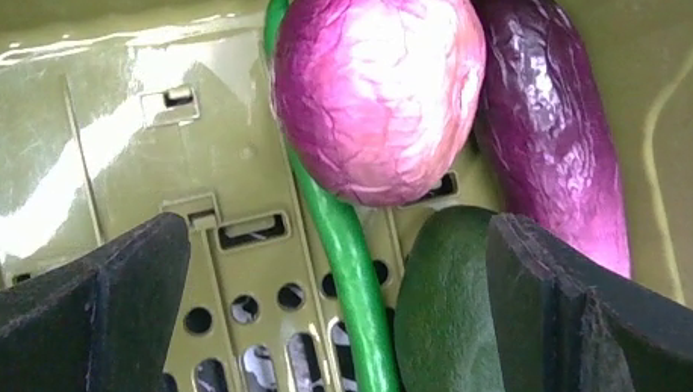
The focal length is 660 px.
Q1. Out of the dark eggplant at (554, 136) and the point at (539, 259), which one is the farther away?
A1. The dark eggplant at (554, 136), I'd say.

Q2. Guess how far the thin green stalk at (357, 312) is from the lens.
A2. Somewhere near 222 mm.

Q3. Find the depth of the point at (55, 41).
A3. About 206 mm from the camera.

